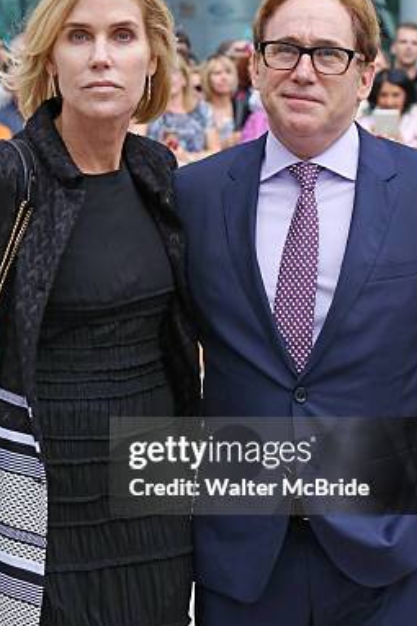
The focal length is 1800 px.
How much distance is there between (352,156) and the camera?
355cm

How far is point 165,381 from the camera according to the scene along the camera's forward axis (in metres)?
3.65

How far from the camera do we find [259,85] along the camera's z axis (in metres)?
3.54

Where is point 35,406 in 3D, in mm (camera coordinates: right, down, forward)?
(-334, 179, 3466)

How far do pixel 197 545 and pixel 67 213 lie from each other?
72 cm

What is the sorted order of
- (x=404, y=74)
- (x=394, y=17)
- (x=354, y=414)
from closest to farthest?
(x=354, y=414) < (x=404, y=74) < (x=394, y=17)

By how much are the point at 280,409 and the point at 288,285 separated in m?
0.24

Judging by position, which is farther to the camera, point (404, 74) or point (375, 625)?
point (404, 74)

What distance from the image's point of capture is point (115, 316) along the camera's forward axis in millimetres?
3537

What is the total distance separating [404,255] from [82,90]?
707 mm

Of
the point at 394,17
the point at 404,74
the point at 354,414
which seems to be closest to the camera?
the point at 354,414

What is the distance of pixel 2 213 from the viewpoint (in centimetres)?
346

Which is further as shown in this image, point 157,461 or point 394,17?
point 394,17

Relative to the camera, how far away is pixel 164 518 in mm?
3588

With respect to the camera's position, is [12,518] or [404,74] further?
[404,74]

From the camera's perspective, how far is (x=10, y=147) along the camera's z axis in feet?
11.6

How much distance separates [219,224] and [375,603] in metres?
0.80

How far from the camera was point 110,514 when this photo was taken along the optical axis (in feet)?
11.7

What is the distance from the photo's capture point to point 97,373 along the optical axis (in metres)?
3.52

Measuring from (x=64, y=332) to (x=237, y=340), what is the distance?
0.34m

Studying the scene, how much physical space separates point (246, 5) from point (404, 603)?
19.3 metres

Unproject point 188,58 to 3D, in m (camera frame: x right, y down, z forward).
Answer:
(-0.15, -1.92, 13.52)

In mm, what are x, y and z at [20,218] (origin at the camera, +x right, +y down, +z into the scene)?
(-363, -183, 3469)
